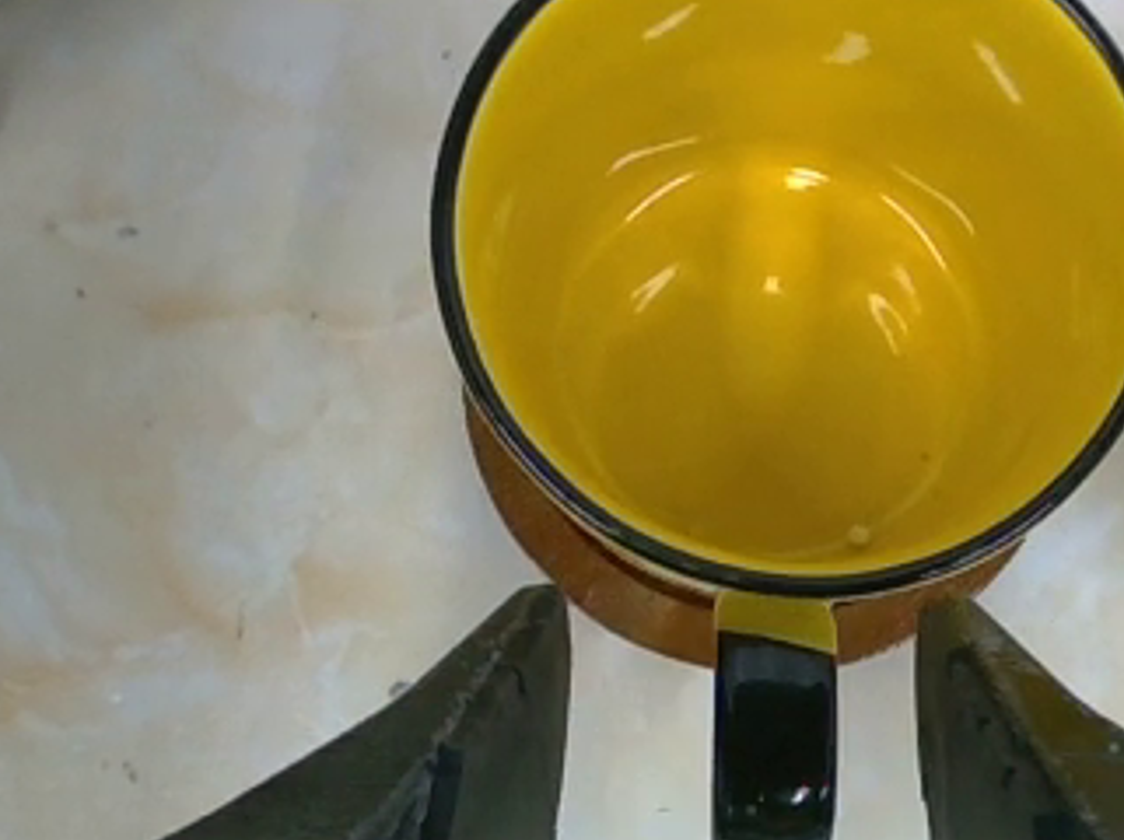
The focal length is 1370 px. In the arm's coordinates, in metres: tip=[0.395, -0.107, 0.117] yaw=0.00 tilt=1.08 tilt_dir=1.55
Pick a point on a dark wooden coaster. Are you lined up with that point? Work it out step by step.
Dark wooden coaster: at (653, 610)
Going straight down, the gripper lands at: (742, 638)
Offset right in the picture ≈ -0.014 m
Offset up in the picture ≈ 0.010 m
Picture right, in the arm's axes = (cos(yaw), sin(yaw)) = (cos(0.00), sin(0.00)) = (1.000, 0.000)
Picture up, in the arm's axes = (-sin(yaw), cos(yaw)) = (0.000, 1.000)
Move = offset right × picture right + offset up × picture up = -0.014 × (1.000, 0.000) + 0.010 × (0.000, 1.000) = (-0.014, 0.010) m
New position = tip + move = (0.395, -0.107) + (-0.014, 0.010) = (0.381, -0.097) m
Length of the move = √((-0.014)² + 0.010²) = 0.017 m
Lined up (within 0.02 m)? 0.017 < 0.02, so yes
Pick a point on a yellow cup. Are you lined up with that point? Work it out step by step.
Yellow cup: at (807, 215)
Going straight down, the gripper lands at: (742, 638)
Offset right in the picture ≈ 0.011 m
Offset up in the picture ≈ 0.073 m
Picture right, in the arm's axes = (cos(yaw), sin(yaw)) = (cos(0.00), sin(0.00)) = (1.000, 0.000)
Picture up, in the arm's axes = (-sin(yaw), cos(yaw)) = (0.000, 1.000)
Move = offset right × picture right + offset up × picture up = 0.011 × (1.000, 0.000) + 0.073 × (0.000, 1.000) = (0.011, 0.073) m
New position = tip + move = (0.395, -0.107) + (0.011, 0.073) = (0.406, -0.034) m
Length of the move = √(0.011² + 0.073²) = 0.074 m
Lined up (within 0.02 m)? 0.074 ≥ 0.02, so no
